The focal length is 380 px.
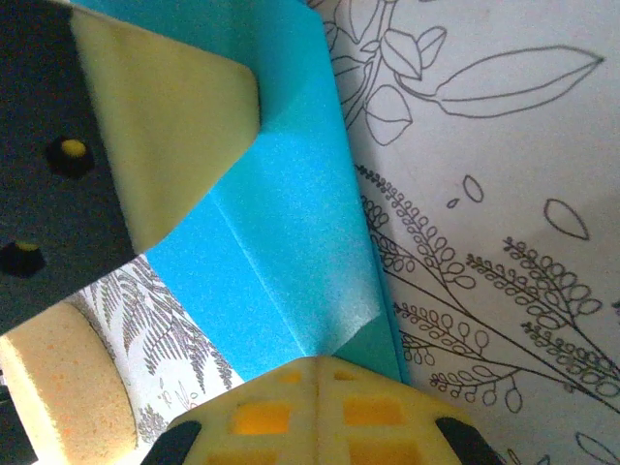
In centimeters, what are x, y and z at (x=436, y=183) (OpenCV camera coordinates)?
(2.0, -0.8, 6.3)

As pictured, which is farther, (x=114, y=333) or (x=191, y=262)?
(x=114, y=333)

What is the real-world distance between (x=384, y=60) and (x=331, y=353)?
2.48 inches

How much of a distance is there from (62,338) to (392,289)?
19.9cm

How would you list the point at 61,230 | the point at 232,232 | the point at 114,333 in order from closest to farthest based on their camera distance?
the point at 61,230
the point at 232,232
the point at 114,333

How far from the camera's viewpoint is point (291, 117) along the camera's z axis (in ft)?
0.248

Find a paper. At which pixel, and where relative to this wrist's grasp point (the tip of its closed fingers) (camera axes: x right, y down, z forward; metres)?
(281, 203), offset (-0.008, -0.042, -0.009)

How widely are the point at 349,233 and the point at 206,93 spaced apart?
0.120ft

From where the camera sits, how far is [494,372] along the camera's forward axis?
0.065m

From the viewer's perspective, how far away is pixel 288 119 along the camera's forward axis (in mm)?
76

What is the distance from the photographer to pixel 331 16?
2.61 inches

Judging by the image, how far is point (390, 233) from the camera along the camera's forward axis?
0.071m

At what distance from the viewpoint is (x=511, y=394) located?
6.4 centimetres

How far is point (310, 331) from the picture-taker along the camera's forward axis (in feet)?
0.297

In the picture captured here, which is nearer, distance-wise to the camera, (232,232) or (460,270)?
(460,270)

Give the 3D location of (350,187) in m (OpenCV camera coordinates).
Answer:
(0.007, -0.009, 0.072)

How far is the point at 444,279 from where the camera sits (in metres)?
0.067

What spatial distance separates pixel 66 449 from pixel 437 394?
195mm
